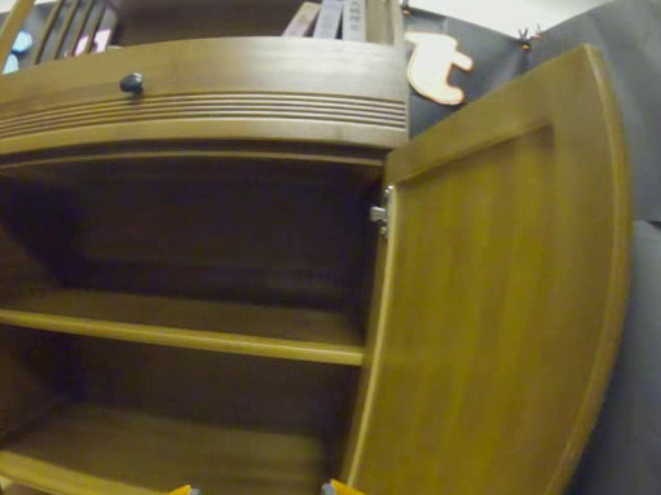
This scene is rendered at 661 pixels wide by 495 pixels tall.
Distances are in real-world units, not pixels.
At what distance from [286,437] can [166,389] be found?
260 mm

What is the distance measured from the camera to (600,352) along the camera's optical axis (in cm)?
12.4

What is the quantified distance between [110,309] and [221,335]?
0.608 ft

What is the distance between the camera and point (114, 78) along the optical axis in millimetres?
388

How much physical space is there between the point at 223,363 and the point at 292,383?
0.139m

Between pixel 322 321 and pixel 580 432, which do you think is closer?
pixel 580 432

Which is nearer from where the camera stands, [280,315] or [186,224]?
[280,315]

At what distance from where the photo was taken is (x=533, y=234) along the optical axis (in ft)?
0.583

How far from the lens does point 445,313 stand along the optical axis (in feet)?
0.852

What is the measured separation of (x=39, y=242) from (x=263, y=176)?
37.3 cm

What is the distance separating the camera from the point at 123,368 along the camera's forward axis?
0.698m

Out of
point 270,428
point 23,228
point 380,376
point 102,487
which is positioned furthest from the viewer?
point 270,428

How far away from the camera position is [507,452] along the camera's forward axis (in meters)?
0.161

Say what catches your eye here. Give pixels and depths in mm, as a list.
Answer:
- brown shoe cabinet (186, 101): 388 mm
- bottom board (149, 460): 525 mm
- drawer knob (131, 85): 371 mm

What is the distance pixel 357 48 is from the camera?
41.1cm

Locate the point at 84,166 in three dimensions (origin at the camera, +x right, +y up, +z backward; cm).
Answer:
(-27.8, 12.3, -41.9)

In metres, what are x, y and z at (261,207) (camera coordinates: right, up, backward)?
(-0.111, 0.077, -0.678)

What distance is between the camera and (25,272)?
0.502 metres
